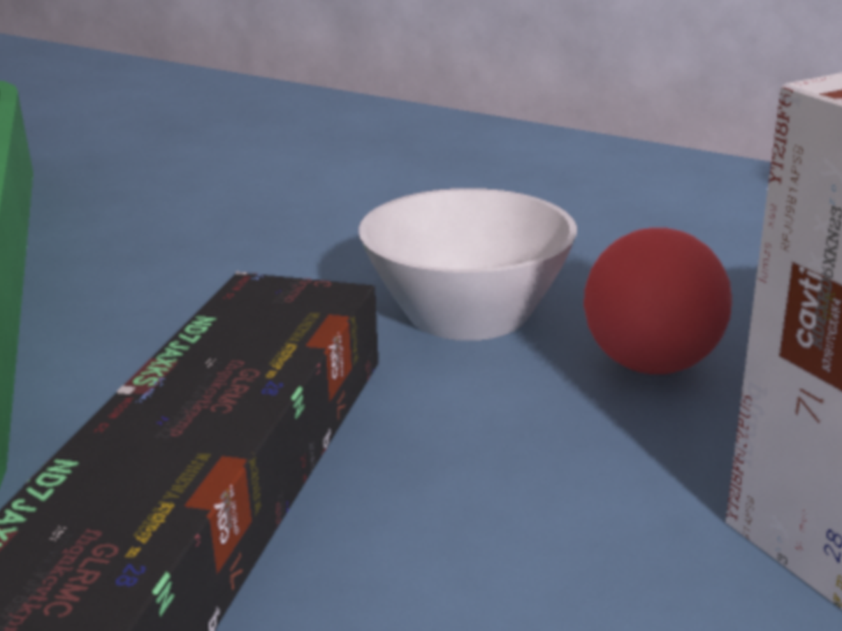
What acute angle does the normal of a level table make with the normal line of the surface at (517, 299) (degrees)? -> approximately 63 deg
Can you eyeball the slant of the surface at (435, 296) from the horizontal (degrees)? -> approximately 65 deg
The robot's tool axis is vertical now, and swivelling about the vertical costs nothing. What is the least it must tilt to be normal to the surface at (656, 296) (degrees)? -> approximately 61 deg
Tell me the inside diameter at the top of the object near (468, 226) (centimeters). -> approximately 8.5 centimeters
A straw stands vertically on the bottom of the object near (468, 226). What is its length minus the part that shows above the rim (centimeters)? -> approximately 3.3 centimeters
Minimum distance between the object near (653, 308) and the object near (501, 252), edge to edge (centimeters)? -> approximately 1.5 centimeters
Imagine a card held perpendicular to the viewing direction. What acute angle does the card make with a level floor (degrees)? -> approximately 63 deg
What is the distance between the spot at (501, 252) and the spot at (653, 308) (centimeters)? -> approximately 11.6 centimeters
